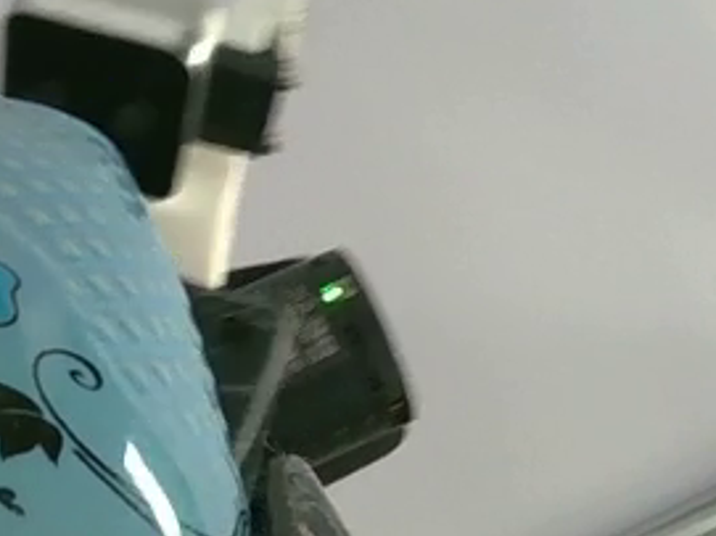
Find the distance between the spot at (453, 278) and the camera. Use cm. No need to be exact.
=> Approximately 80 centimetres
What's the camera's distance to the spot at (342, 217) (cm)? No need to be exact.
=> Approximately 77 centimetres
What's the camera's distance to the spot at (154, 407) (cm)? No need to be exact.
=> Approximately 11 centimetres
Does the spot at (207, 516) fall at a range of less than 14 centimetres from the camera? Reply YES or NO.
=> YES
How far is the spot at (616, 167) from where the picture was taken (cm)? No need to be exact.
=> Approximately 81 centimetres
how about the spot at (416, 442), is it farther than 50 centimetres from the camera
Reply YES or NO.
=> YES
Checking: how far is the spot at (318, 215) from my camera right now (cm)? No need to be exact.
=> Approximately 77 centimetres
